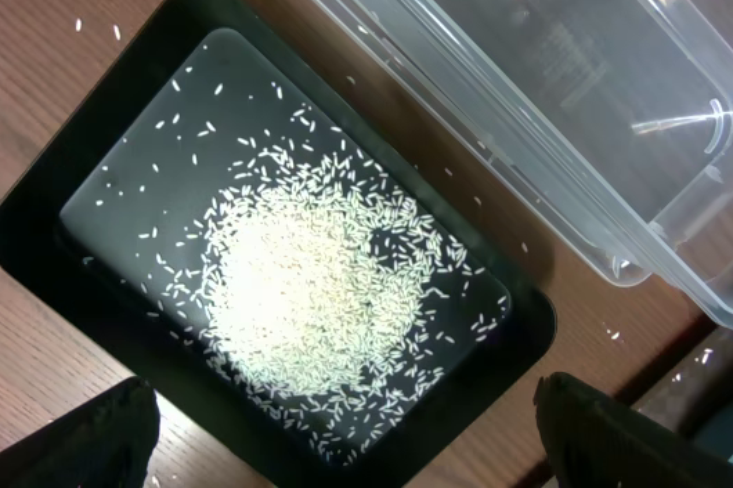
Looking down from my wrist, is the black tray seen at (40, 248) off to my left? Yes
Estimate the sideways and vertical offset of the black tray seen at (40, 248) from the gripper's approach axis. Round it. Left 18 cm, down 5 cm
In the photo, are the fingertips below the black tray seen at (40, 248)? Yes
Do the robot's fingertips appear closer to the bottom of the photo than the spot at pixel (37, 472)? No
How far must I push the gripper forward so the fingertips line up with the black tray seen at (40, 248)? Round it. About 16 cm
